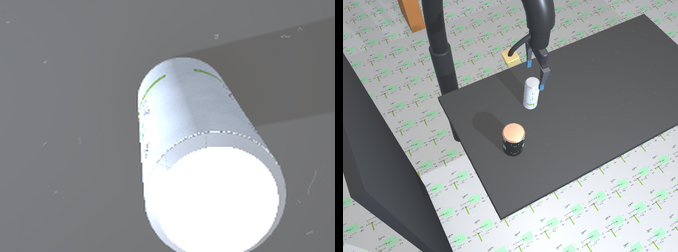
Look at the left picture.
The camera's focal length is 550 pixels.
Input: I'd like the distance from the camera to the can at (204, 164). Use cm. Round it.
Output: Roughly 20 cm.
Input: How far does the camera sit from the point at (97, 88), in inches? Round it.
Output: The point at (97, 88) sits about 13 in away.
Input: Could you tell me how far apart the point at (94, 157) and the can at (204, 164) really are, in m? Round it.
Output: Roughly 0.15 m in a straight line.
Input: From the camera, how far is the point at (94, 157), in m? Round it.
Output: It's about 0.34 m away.
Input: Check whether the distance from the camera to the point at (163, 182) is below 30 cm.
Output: yes
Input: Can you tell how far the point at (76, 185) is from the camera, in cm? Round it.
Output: Somewhere near 35 cm.
